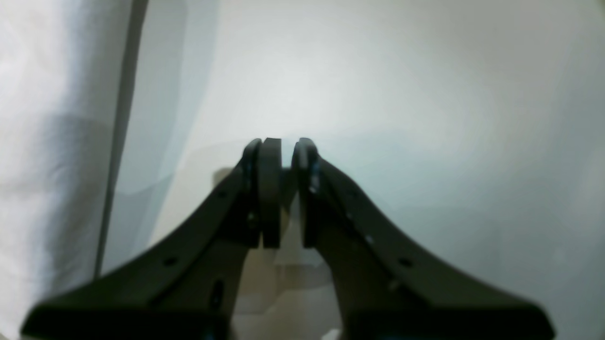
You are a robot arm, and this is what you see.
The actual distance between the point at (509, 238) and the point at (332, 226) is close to 11 cm.
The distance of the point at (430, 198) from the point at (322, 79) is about 7 cm.
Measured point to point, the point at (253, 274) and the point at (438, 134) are 11 cm apart.
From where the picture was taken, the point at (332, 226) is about 8 cm away.
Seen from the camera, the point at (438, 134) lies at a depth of 12 cm.
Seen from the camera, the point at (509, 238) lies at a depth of 13 cm.
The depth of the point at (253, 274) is 12 cm.
